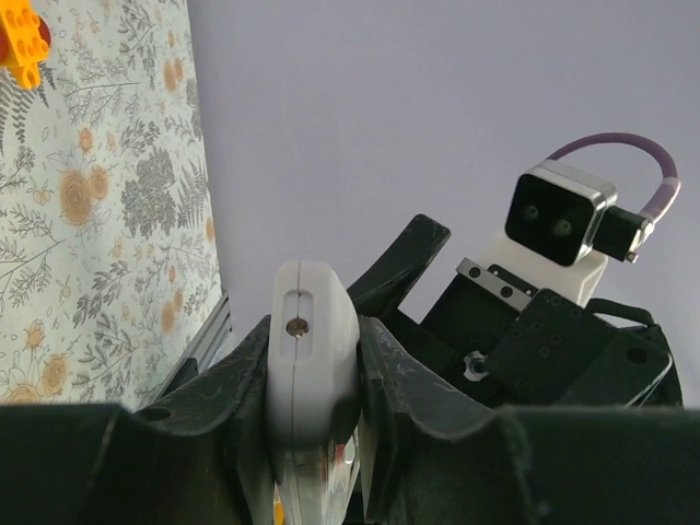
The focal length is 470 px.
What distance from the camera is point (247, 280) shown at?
2.699 ft

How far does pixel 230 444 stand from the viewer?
63 mm

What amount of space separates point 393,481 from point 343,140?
0.715m

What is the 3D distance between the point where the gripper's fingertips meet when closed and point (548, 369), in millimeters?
121

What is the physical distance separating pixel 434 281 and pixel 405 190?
0.552 ft

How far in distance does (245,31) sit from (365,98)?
0.206 meters

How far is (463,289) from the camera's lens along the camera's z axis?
263 mm

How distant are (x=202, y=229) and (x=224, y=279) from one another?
0.140 m

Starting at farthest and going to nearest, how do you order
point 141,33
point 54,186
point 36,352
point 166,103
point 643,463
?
point 166,103 → point 141,33 → point 54,186 → point 36,352 → point 643,463

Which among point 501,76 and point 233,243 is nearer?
point 501,76

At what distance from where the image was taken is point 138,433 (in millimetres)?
39

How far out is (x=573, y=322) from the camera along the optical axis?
21.8 cm

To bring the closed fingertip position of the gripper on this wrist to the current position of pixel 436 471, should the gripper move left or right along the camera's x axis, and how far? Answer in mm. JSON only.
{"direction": "right", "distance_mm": 17}

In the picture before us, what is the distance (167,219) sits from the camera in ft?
1.877

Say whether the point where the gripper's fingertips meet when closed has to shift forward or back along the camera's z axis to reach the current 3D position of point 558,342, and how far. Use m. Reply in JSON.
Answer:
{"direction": "forward", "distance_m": 0.068}

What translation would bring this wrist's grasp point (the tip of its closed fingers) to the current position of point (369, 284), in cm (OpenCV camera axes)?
(1.7, -0.9, 8.3)

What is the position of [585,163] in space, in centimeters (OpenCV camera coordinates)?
(37.3, -15.7, 75.7)

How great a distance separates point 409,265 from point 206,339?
532 millimetres

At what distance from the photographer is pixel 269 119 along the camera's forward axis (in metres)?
0.739

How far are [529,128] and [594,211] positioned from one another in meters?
0.574

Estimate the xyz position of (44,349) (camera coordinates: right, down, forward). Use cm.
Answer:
(-22.3, 6.3, 33.1)

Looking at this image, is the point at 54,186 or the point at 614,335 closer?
the point at 614,335

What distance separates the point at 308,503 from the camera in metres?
0.117

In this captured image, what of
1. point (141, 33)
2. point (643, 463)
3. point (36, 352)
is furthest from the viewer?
point (141, 33)

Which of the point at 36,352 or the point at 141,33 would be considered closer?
the point at 36,352

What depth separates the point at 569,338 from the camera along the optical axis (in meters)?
0.216

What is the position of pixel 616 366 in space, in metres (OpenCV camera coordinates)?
(0.107, 0.042, 0.192)
